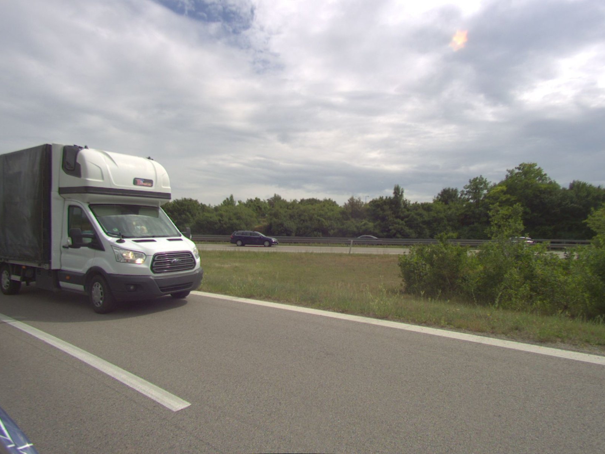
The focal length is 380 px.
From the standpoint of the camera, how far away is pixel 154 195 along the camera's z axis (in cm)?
856

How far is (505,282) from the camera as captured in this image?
1226 centimetres

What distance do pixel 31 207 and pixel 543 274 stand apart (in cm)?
1383

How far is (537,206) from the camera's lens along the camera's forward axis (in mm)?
56308

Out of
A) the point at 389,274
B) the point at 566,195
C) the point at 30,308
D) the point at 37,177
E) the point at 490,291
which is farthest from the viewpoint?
the point at 566,195

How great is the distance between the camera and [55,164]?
756 centimetres

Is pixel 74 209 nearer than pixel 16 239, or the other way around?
pixel 74 209

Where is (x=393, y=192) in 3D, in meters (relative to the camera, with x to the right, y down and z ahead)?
(14.57, -5.36, 60.87)

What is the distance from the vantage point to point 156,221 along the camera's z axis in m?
8.56

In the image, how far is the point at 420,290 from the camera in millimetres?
14094

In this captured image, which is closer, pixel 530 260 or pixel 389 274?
pixel 530 260

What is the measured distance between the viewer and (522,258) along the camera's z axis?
1440cm

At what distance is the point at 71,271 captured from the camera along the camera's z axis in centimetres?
716

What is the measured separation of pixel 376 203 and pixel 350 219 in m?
4.81

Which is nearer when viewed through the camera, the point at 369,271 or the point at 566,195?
the point at 369,271

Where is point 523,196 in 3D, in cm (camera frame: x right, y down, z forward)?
(3268, -443, 5650)

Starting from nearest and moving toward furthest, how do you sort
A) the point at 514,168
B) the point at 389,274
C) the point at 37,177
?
the point at 37,177 → the point at 389,274 → the point at 514,168

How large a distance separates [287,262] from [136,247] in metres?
16.7

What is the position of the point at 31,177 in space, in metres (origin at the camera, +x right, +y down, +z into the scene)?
(-5.53, -0.98, 7.57)

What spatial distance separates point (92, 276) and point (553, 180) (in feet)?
223

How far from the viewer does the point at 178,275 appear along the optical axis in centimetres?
747

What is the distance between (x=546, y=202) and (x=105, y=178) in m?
61.3

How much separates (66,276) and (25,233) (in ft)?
4.35
